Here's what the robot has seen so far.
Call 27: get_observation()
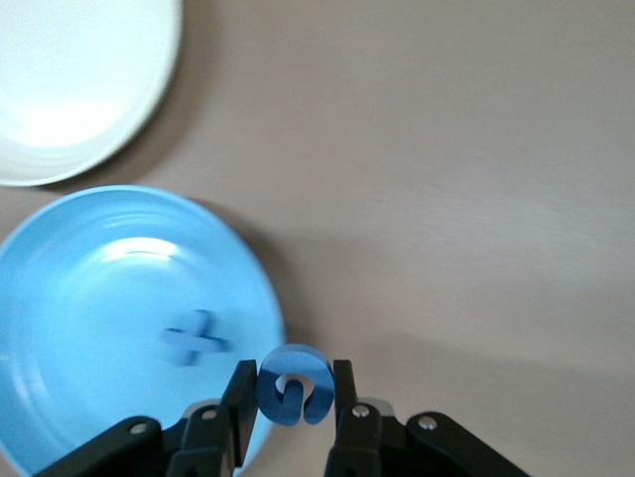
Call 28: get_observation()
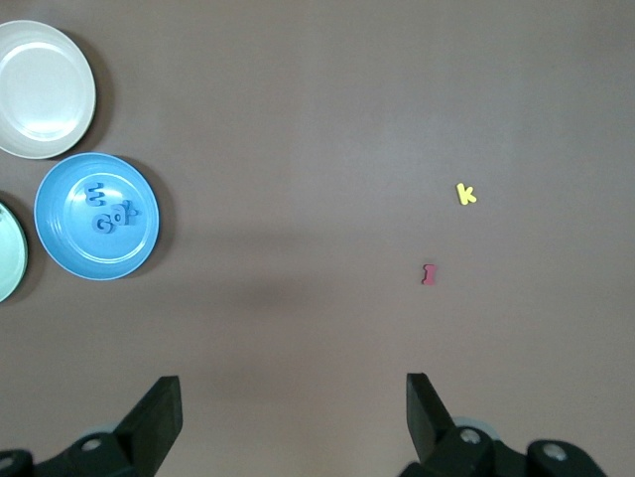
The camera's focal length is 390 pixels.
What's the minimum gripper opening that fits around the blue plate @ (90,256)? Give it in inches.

I'd estimate 7.8 inches.

